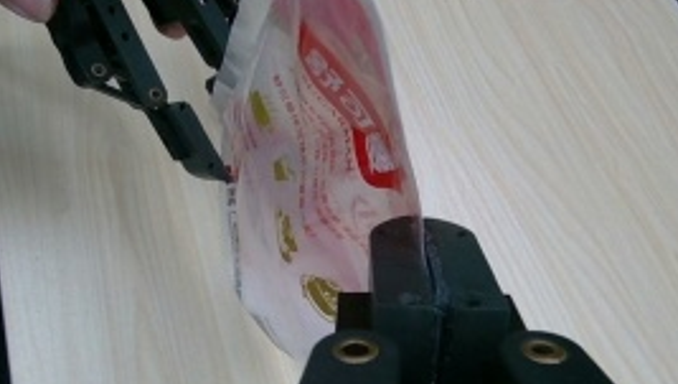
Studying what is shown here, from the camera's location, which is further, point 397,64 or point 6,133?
point 397,64

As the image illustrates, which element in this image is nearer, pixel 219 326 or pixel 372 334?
pixel 372 334

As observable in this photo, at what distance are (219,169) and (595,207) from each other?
281mm

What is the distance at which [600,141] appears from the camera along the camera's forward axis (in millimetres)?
425

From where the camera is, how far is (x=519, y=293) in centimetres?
35.1

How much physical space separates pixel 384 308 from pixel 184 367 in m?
0.25

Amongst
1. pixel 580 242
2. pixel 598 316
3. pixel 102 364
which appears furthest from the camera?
pixel 580 242

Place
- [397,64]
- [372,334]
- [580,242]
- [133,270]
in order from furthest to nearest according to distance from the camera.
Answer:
1. [397,64]
2. [580,242]
3. [133,270]
4. [372,334]

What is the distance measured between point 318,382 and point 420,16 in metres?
0.43

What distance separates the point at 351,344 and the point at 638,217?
1.280 ft

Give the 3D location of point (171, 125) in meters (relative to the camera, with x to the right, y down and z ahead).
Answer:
(-0.069, -0.027, 0.235)

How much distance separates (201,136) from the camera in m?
0.24

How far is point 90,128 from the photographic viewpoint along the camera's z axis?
0.36 meters

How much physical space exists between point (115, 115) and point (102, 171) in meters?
0.04

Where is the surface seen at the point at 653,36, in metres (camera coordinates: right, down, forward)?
(0.287, -0.141, 0.495)

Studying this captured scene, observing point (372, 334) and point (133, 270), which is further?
point (133, 270)

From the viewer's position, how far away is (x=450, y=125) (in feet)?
1.34

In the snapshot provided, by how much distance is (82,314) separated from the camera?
0.31 m

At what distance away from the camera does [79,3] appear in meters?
0.21

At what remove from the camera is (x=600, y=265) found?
1.214ft

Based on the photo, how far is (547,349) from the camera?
7.0 centimetres

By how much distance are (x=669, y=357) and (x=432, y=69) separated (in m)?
0.26

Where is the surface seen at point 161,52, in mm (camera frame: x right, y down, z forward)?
(-125, -98, 403)
